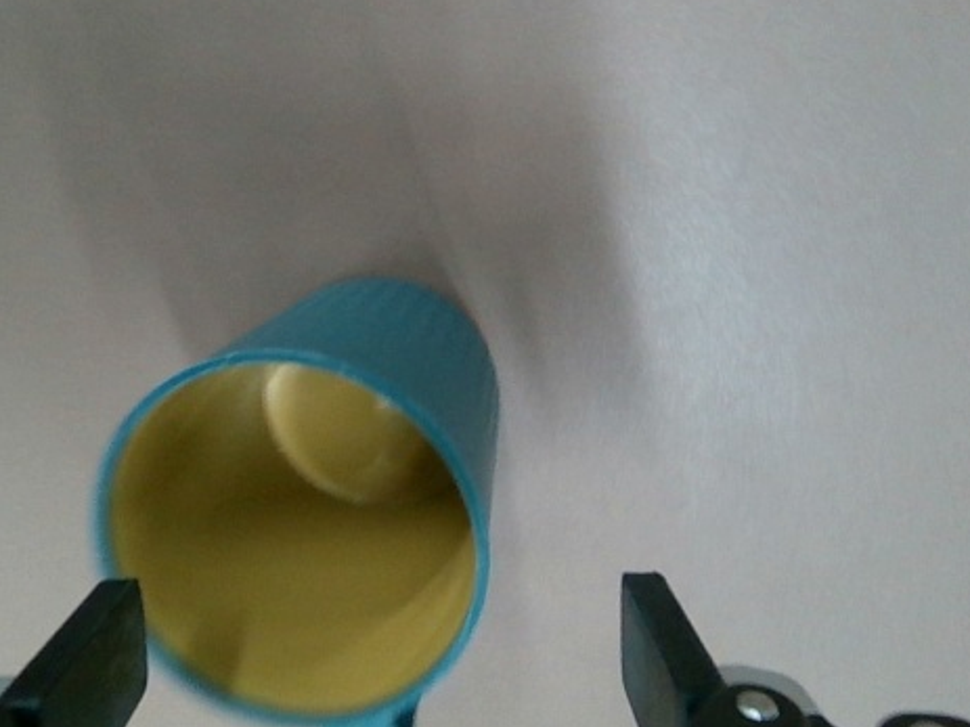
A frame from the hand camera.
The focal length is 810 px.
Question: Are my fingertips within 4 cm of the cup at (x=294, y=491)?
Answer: Nope.

